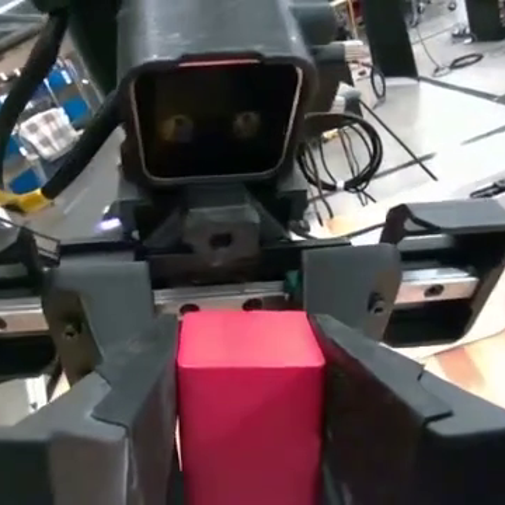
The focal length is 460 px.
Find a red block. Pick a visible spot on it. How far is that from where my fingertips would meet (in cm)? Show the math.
Where the fingertips would meet: at (245, 333), depth ≈ 10.9 cm
Red block: at (248, 358), depth ≈ 8.9 cm
Forward = object depth - fingertip depth = 8.9 - 10.9 = -2.0 cm
Right of the fingertips ≈ -0.1 cm
Down from the fingertips ≈ 0.1 cm
Distance = √(forward² + right² + down²) = √((-2.0)² + (-0.1)² + 0.1²) = 2.0 cm
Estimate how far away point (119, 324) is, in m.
0.127
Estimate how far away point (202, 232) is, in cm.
13.6
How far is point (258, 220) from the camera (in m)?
0.136
